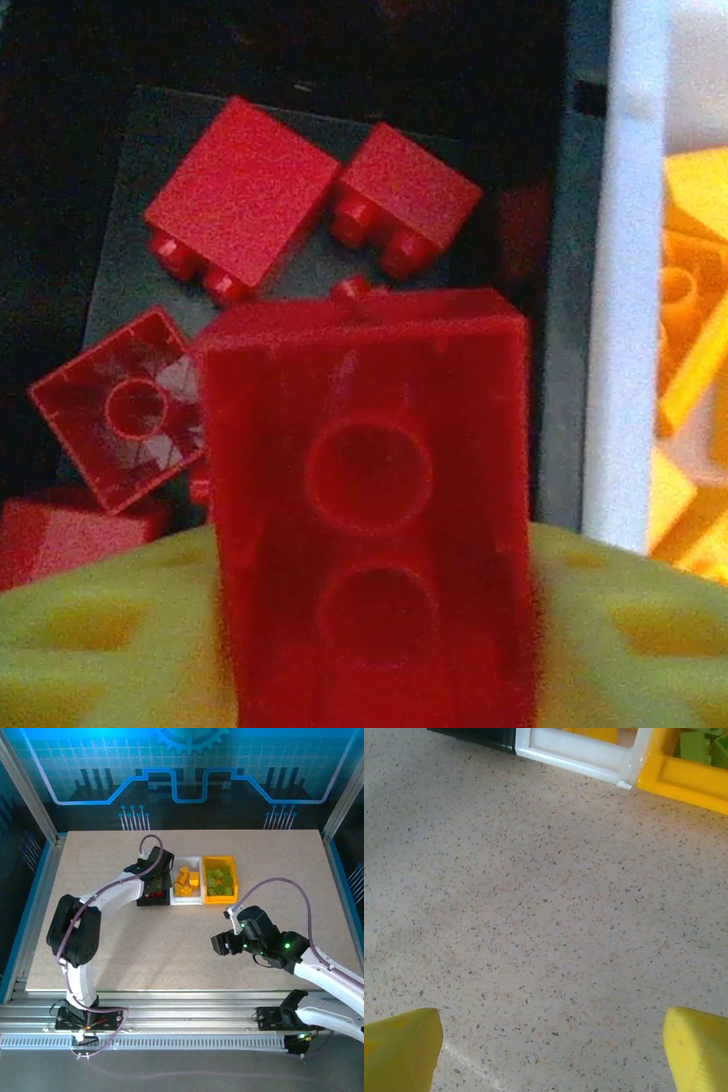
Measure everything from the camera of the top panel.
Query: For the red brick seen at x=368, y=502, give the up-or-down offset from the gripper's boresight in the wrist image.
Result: 3 cm up
